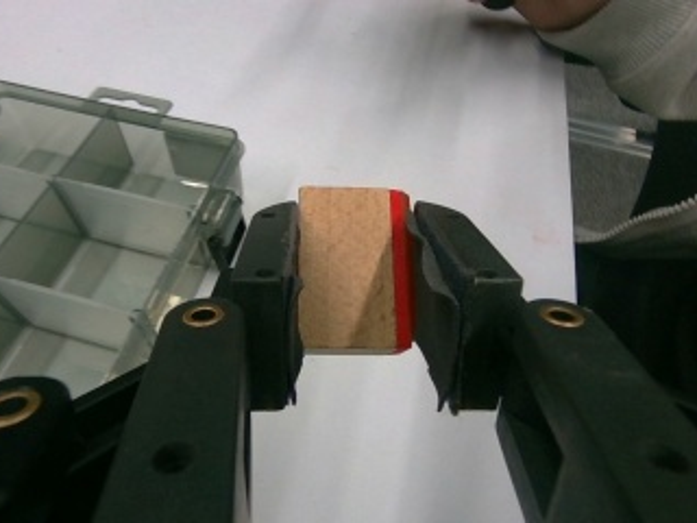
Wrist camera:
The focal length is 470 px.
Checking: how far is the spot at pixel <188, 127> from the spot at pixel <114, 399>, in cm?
Best guess: 17.5 centimeters.
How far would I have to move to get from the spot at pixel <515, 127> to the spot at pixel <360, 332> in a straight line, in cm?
Around 24.7 centimeters, point to point.
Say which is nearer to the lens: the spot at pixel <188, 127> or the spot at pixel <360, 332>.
The spot at pixel <360, 332> is closer to the camera.
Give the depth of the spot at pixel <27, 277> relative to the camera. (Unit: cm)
The spot at pixel <27, 277> sits about 18.7 centimeters away.
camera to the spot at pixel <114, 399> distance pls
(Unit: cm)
Depth: 6.9 centimeters.
